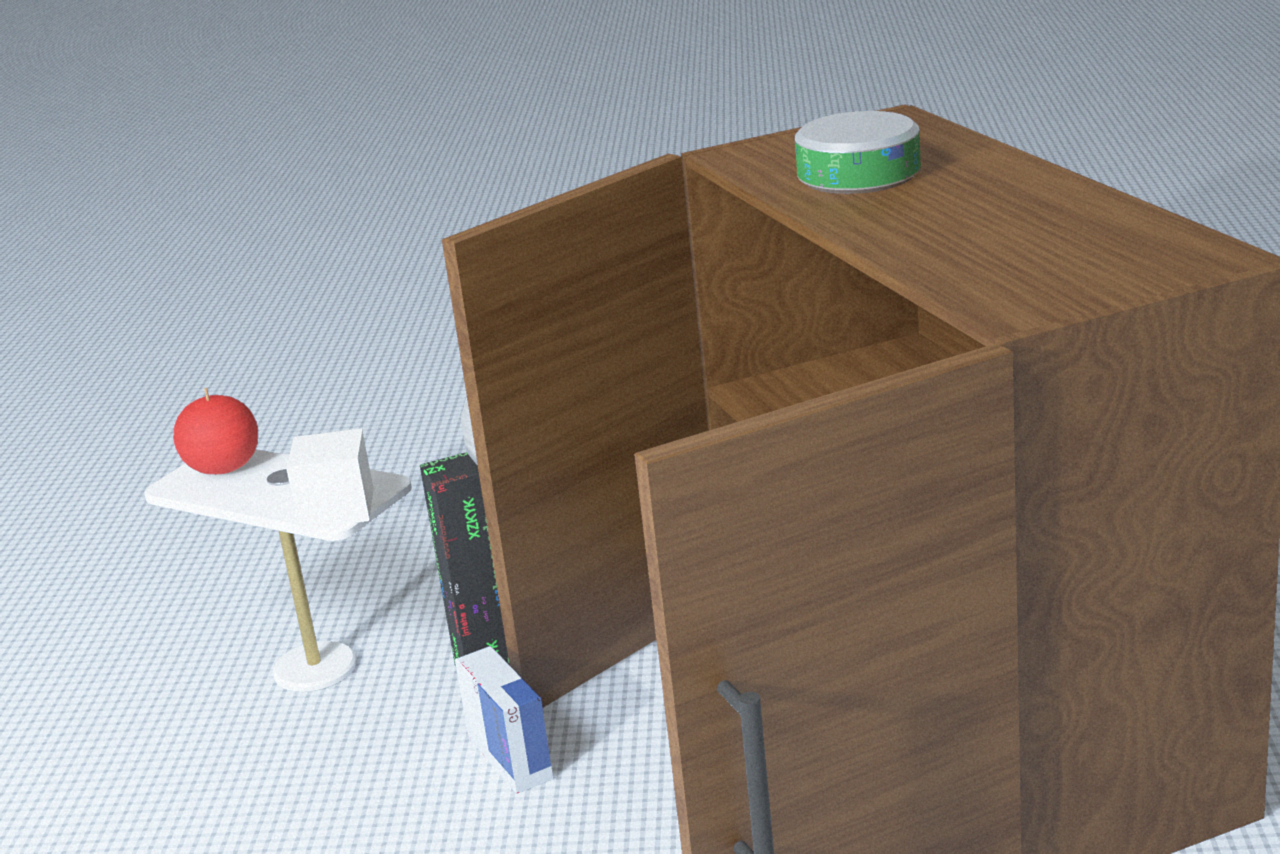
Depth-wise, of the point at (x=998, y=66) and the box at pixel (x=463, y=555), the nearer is the box at pixel (x=463, y=555).
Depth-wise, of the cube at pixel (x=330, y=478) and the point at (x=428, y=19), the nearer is the cube at pixel (x=330, y=478).
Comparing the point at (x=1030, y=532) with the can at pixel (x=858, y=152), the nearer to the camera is the point at (x=1030, y=532).
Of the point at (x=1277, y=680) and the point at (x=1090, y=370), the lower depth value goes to the point at (x=1090, y=370).
